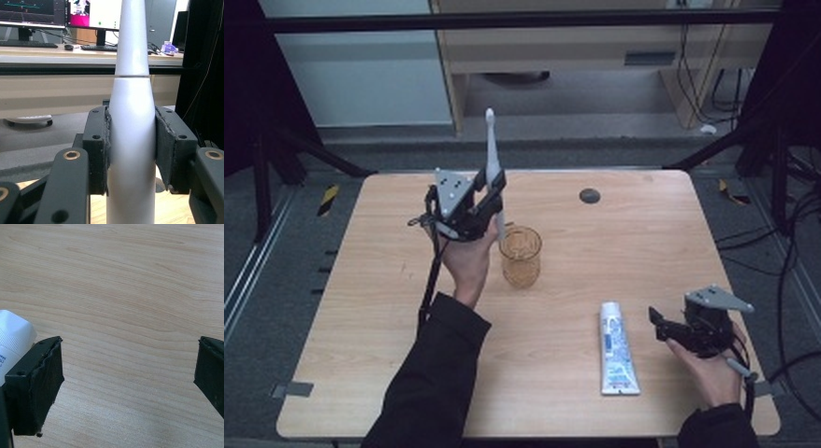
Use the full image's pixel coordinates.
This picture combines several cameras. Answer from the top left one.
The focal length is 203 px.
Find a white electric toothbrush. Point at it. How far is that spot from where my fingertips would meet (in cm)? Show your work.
Where the fingertips would meet: pixel (127, 115), depth ≈ 11.2 cm
White electric toothbrush: pixel (131, 121), depth ≈ 9.4 cm
Ahead = object depth − fingertip depth = 9.4 − 11.2 = -1.8 cm
Right of the fingertips ≈ 0.0 cm
Down from the fingertips ≈ 0.3 cm
Distance = √(ahead² + right² + down²) = √((-1.8)² + 0.0² + 0.3²) = 1.8 cm
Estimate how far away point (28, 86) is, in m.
1.222
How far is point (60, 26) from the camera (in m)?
1.525
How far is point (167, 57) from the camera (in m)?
1.494
